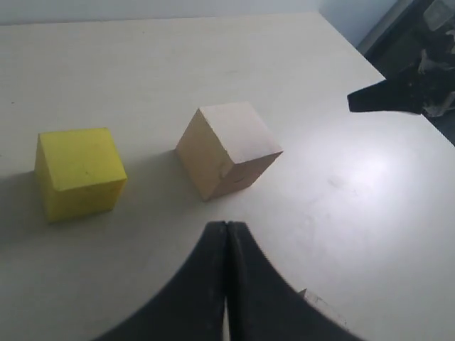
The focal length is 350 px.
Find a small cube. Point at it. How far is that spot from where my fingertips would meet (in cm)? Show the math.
Where the fingertips would meet: at (230, 247), depth ~ 12.0 cm
Small cube: at (226, 147), depth ~ 36.7 cm
Forward = object depth - fingertip depth = 36.7 - 12.0 = 24.7 cm
Right of the fingertips ~ -0.1 cm
Down from the fingertips ~ -4.0 cm
Distance = sqrt(forward**2 + right**2 + down**2) = sqrt(24.7**2 + (-0.1)**2 + (-4.0)**2) = 25.0 cm
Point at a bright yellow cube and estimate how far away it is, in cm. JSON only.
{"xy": [79, 170], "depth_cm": 30.1}
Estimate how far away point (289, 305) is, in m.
0.070
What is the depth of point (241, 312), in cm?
7.0
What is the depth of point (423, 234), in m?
0.567
